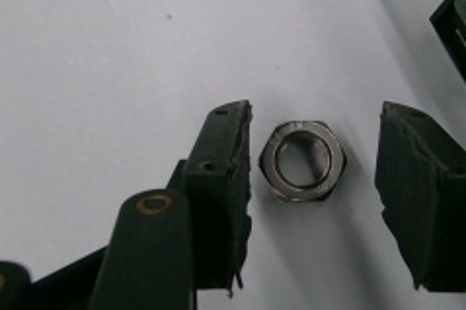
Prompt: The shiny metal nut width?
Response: About 0.021 m.

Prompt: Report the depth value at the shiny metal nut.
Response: About 0.120 m.

